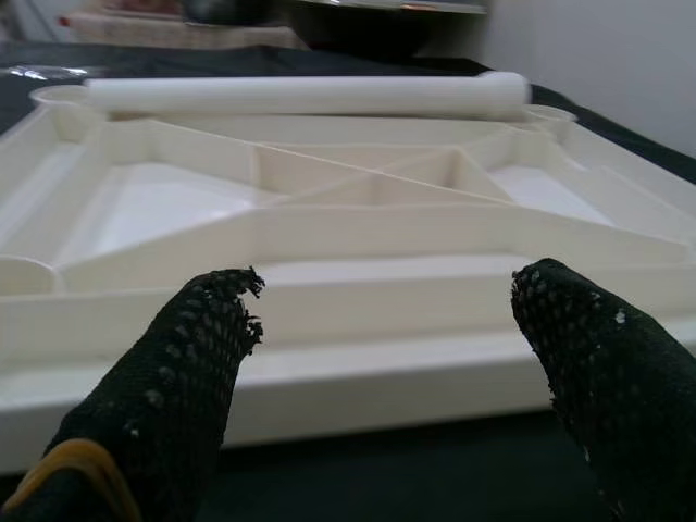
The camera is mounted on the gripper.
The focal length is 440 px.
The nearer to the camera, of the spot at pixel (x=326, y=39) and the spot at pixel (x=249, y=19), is the spot at pixel (x=326, y=39).
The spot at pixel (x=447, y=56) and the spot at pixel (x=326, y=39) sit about 25 centimeters from each other.
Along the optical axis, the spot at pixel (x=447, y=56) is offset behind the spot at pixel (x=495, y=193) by 59 centimeters.
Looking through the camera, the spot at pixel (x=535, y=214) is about 23 centimeters away.
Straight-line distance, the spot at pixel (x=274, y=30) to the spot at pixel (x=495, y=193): 81 centimeters.
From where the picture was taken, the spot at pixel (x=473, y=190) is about 30 centimeters away.
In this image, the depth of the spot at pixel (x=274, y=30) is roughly 92 centimeters.
